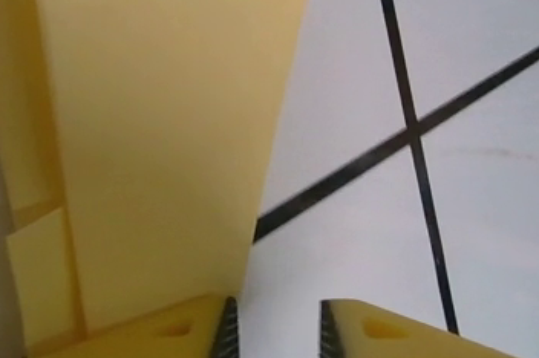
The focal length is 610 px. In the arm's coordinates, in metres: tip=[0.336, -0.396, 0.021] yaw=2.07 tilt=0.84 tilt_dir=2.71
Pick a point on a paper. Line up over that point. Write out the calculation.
Paper: pixel (182, 11)
Spot straight below the gripper: (239, 310)
Error right in the image ≈ -0.018 m
Error up in the image ≈ 0.046 m
Image right, in the arm's axes = (cos(yaw), sin(yaw)) = (cos(2.07), sin(2.07)) = (-0.479, 0.878)
Image up, in the arm's axes = (-sin(yaw), cos(yaw)) = (-0.878, -0.479)
Move = error right × image right + error up × image up = -0.018 × (-0.479, 0.878) + 0.046 × (-0.878, -0.479) = (-0.032, -0.038) m
Goal = tip + move = (0.336, -0.396) + (-0.032, -0.038) = (0.304, -0.434) m
Length of the move = √((-0.032)² + (-0.038)²) = 0.050 m
Lined up before the move (within 0.02 m)? 0.050 ≥ 0.02, so no
